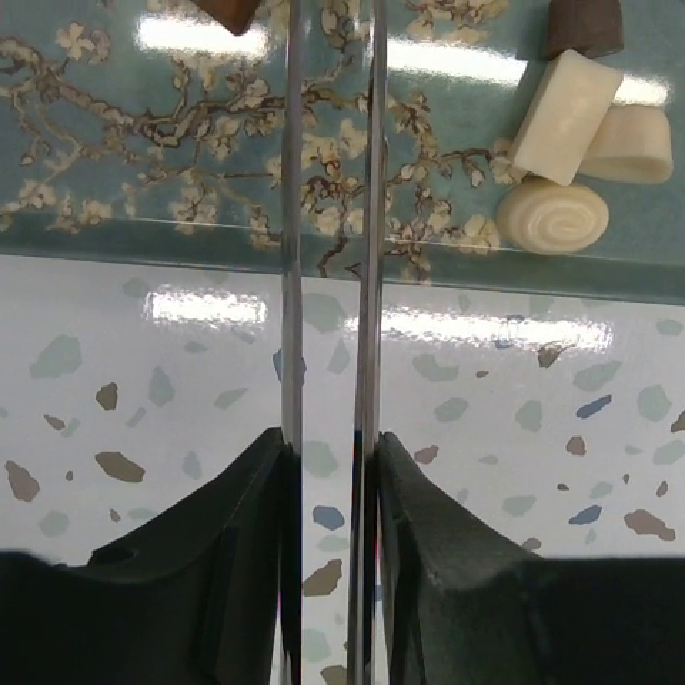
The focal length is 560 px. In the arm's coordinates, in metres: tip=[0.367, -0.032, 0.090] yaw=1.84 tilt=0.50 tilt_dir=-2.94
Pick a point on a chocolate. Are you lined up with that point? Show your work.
Chocolate: pixel (585, 27)
Where the gripper would land: (330, 344)
Error right in the picture ≈ 0.076 m
Error up in the picture ≈ 0.108 m
Picture right, in the arm's axes = (cos(yaw), sin(yaw)) = (cos(1.84), sin(1.84)) = (-0.266, 0.964)
Picture up, in the arm's axes = (-sin(yaw), cos(yaw)) = (-0.964, -0.266)
Move = error right × picture right + error up × picture up = 0.076 × (-0.266, 0.964) + 0.108 × (-0.964, -0.266) = (-0.124, 0.045) m
New position = tip + move = (0.367, -0.032) + (-0.124, 0.045) = (0.243, 0.013) m
Length of the move = √((-0.124)² + 0.045²) = 0.132 m
Lined up (within 0.02 m)? 0.132 ≥ 0.02, so no
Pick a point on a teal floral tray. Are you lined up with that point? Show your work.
Teal floral tray: pixel (90, 129)
Where the gripper would land: (330, 344)
Error right in the picture ≈ -0.078 m
Error up in the picture ≈ 0.078 m
Picture right, in the arm's axes = (cos(yaw), sin(yaw)) = (cos(1.84), sin(1.84)) = (-0.266, 0.964)
Picture up, in the arm's axes = (-sin(yaw), cos(yaw)) = (-0.964, -0.266)
Move = error right × picture right + error up × picture up = -0.078 × (-0.266, 0.964) + 0.078 × (-0.964, -0.266) = (-0.054, -0.096) m
New position = tip + move = (0.367, -0.032) + (-0.054, -0.096) = (0.313, -0.128) m
Length of the move = √((-0.054)² + (-0.096)²) = 0.110 m
Lined up (within 0.02 m)? 0.110 ≥ 0.02, so no
